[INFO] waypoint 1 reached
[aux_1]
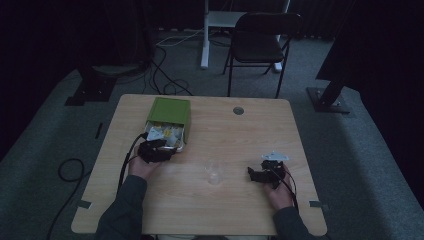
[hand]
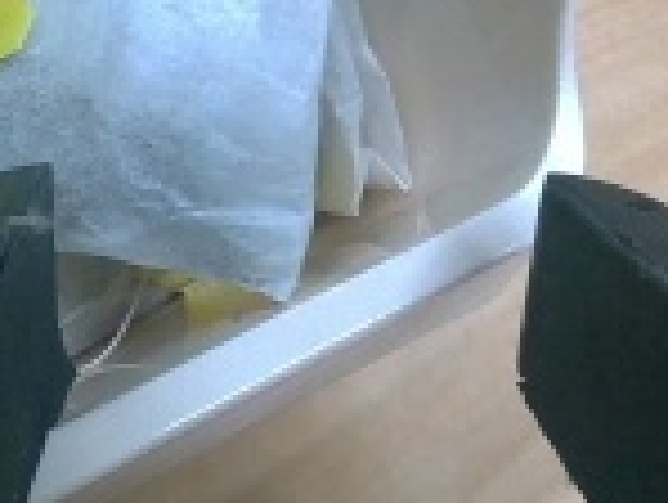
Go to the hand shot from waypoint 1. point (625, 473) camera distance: 3.5 inches
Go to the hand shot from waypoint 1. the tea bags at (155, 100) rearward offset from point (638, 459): 1.4 inches
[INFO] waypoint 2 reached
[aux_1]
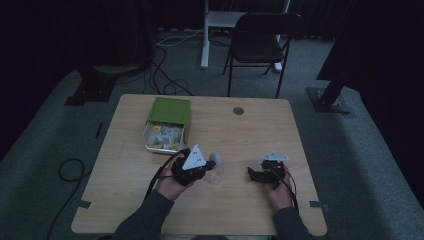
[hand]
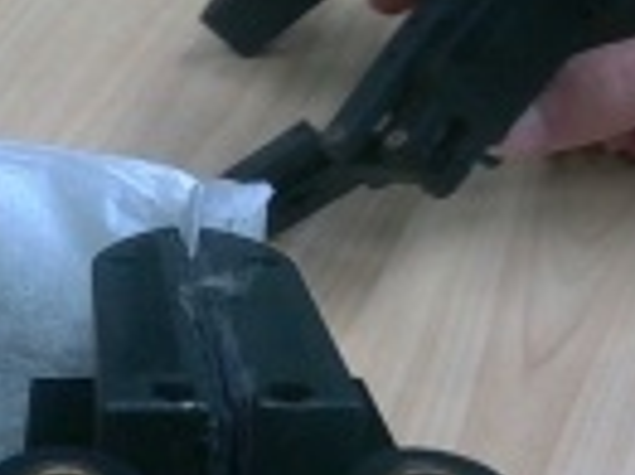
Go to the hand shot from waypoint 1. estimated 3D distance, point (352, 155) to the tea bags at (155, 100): 1.5 inches
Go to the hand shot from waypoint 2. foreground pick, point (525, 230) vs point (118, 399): point (118, 399)
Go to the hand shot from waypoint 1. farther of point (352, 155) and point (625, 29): point (625, 29)
